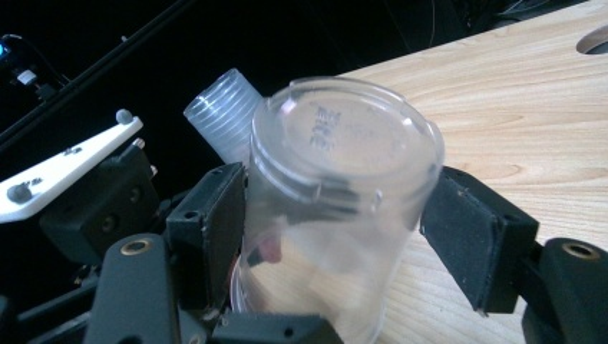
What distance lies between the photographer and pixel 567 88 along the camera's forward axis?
10.58 inches

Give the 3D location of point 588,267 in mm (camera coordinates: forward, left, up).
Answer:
(62, -58, -19)

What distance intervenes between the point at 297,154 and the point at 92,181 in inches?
4.07

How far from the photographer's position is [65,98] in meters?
0.92

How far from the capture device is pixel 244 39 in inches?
50.08

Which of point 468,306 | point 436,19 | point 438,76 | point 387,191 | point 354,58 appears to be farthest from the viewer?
point 354,58

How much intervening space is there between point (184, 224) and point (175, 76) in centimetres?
117.0

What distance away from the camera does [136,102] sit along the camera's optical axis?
1.03 meters

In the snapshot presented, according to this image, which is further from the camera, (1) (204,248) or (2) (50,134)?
(2) (50,134)

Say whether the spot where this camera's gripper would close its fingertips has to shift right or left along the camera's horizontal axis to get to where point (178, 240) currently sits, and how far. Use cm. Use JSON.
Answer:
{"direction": "left", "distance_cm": 3.9}

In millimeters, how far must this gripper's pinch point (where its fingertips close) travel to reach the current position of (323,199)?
5

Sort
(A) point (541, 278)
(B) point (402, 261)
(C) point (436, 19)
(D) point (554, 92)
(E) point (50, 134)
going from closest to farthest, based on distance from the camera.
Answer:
(A) point (541, 278) < (B) point (402, 261) < (D) point (554, 92) < (E) point (50, 134) < (C) point (436, 19)

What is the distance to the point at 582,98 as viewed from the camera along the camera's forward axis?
251 millimetres

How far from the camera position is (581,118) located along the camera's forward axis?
0.785 ft

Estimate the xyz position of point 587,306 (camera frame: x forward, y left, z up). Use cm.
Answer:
(5.3, -4.8, -2.3)

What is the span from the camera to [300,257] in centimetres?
12.2

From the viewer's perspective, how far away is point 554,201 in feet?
0.68

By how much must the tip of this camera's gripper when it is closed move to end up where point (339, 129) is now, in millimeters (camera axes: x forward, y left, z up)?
(29, -7, 28)

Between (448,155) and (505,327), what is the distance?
164 mm

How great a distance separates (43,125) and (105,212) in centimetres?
100.3

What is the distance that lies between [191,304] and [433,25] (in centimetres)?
159.9

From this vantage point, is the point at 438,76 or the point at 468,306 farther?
the point at 438,76

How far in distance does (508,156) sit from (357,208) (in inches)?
8.30

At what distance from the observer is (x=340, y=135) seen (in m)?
0.14

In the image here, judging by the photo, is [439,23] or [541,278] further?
[439,23]

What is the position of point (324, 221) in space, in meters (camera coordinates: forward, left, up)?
(0.112, -0.008, -0.018)

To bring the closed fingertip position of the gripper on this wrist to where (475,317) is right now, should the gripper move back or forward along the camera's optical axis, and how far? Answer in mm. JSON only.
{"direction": "forward", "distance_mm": 75}
